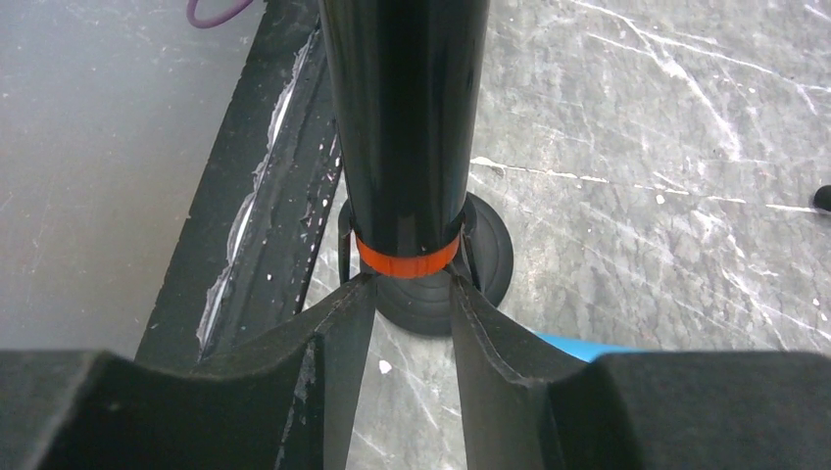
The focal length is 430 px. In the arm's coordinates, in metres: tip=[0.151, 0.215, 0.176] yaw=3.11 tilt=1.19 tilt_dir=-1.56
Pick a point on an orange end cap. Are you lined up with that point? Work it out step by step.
Orange end cap: at (416, 266)
Spot straight below the gripper: (406, 286)
Offset right in the image ≈ 0.006 m
Offset up in the image ≈ 0.000 m
Image right, in the arm's axes = (cos(yaw), sin(yaw)) = (cos(3.11), sin(3.11)) = (-1.000, 0.032)
Image up, in the arm's axes = (-sin(yaw), cos(yaw)) = (-0.032, -1.000)
Move = offset right · image right + offset up · image up = 0.006 · (-1.000, 0.032) + 0.000 · (-0.032, -1.000) = (-0.006, 0.000) m
New position = tip + move = (0.151, 0.215) + (-0.006, 0.000) = (0.145, 0.215) m
Length of the move = √((-0.006)² + 0.000²) = 0.006 m
Lined up (within 0.02 m)? 0.006 < 0.02, so yes
